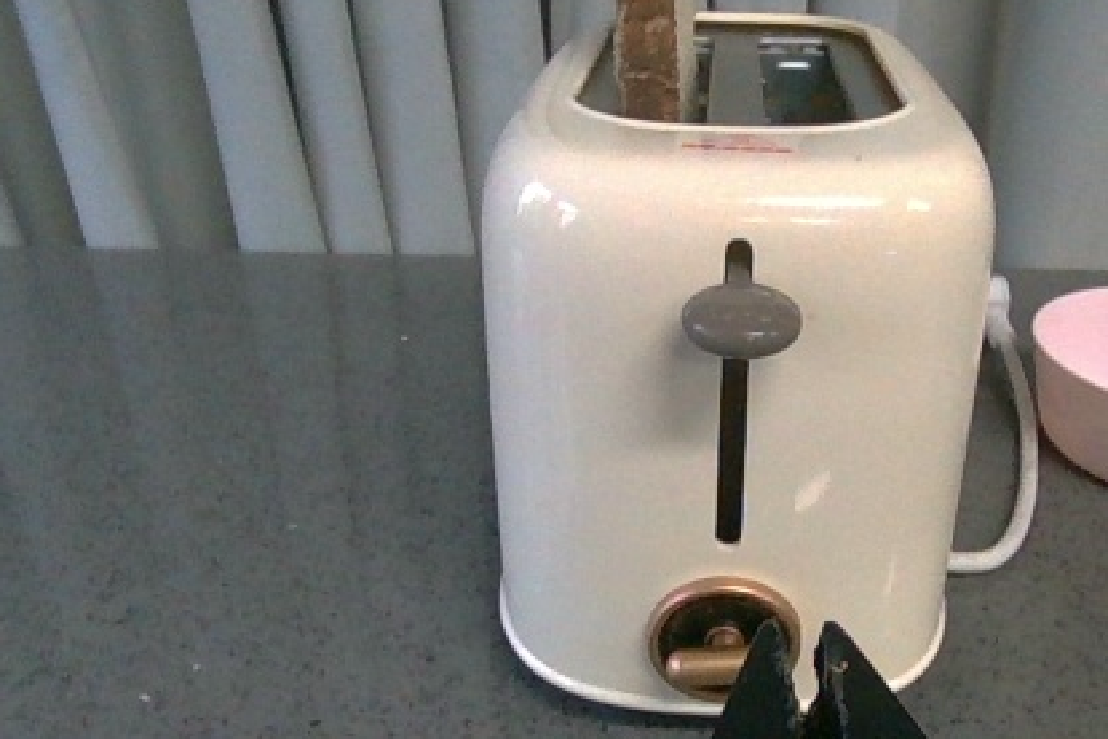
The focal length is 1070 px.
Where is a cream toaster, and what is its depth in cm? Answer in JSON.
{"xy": [740, 293], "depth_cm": 20.8}
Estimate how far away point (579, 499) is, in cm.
25.2
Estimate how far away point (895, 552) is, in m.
0.263
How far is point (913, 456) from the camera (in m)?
0.250
